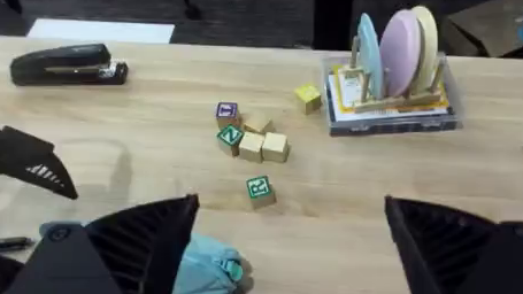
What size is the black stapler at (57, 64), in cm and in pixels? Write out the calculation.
Real size: about 17.8 cm
Edge pixels: (10, 66), (125, 63)
Size in pixels = sqrt((125 - 10)^2 + (66 - 63)^2) = 115 px
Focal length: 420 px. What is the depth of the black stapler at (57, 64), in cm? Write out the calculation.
Depth = focal length * real size / size in pixels = 420 * 17.8 / 115 = 65.0 cm
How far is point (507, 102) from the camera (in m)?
0.651
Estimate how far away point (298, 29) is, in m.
1.997
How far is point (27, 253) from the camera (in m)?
0.544
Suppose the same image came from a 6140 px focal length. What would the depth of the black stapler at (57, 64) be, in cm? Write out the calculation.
Depth = focal length * real size / size in pixels = 6140 * 17.8 / 115 = 950.4 cm
